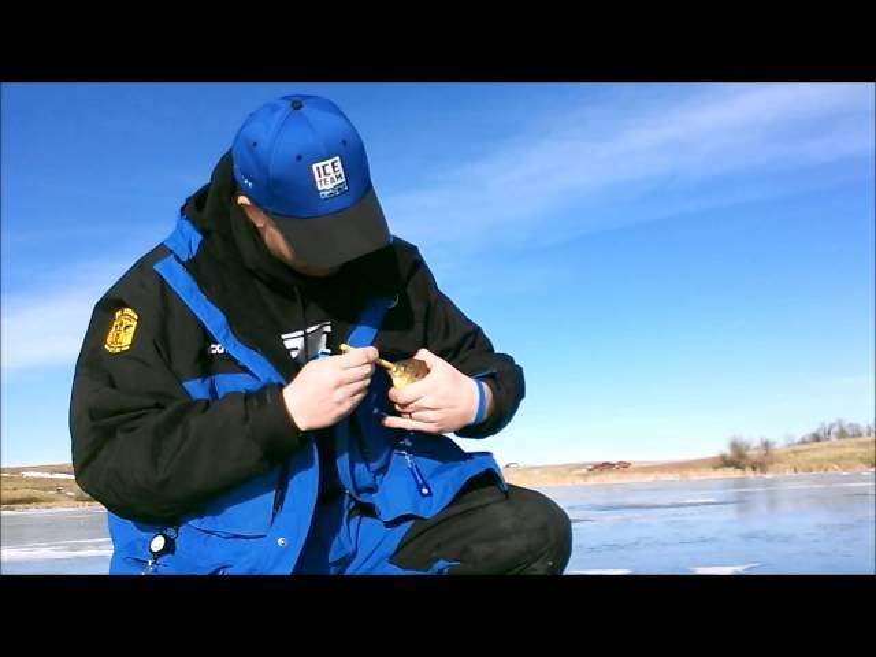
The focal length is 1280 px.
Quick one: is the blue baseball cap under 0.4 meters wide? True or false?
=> true
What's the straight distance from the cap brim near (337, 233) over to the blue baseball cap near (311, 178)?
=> 0.09 meters
